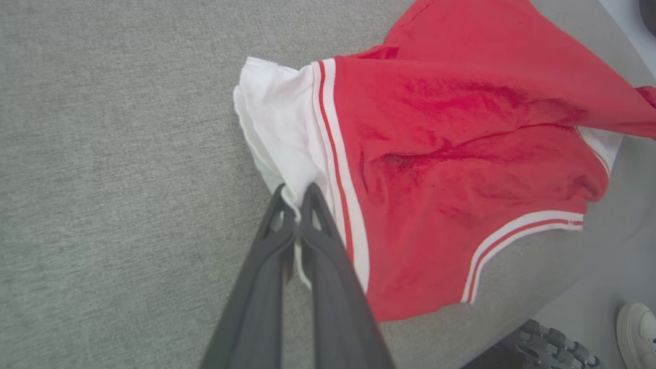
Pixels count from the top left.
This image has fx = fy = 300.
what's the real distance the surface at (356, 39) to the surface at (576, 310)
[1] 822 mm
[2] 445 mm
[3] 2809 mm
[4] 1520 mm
1

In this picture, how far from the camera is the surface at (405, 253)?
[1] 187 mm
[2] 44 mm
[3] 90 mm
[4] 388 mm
1

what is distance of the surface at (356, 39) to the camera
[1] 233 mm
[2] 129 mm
1

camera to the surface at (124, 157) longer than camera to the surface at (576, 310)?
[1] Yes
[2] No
2

